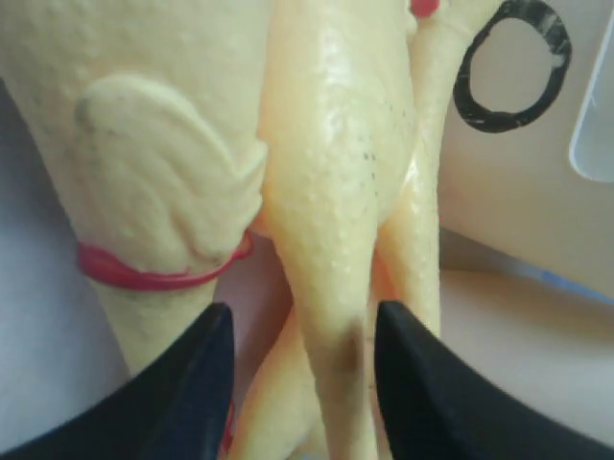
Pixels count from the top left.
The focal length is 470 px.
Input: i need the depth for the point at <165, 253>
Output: That's 11.9 centimeters.
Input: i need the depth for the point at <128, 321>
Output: That's 14.2 centimeters.
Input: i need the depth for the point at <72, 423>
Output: That's 6.8 centimeters.
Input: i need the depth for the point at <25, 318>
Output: That's 16.9 centimeters.
